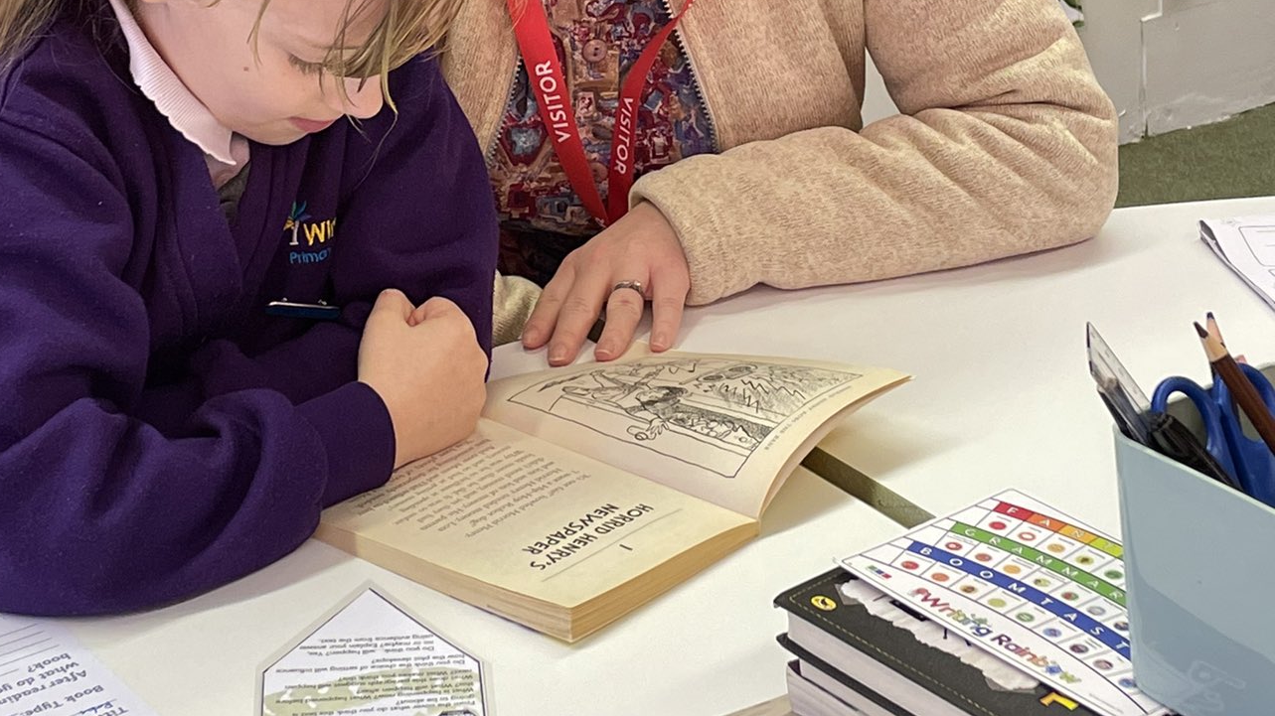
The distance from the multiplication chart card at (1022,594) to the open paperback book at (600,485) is 0.20m.
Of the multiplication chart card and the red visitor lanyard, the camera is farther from the red visitor lanyard.
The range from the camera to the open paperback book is 1.29m.
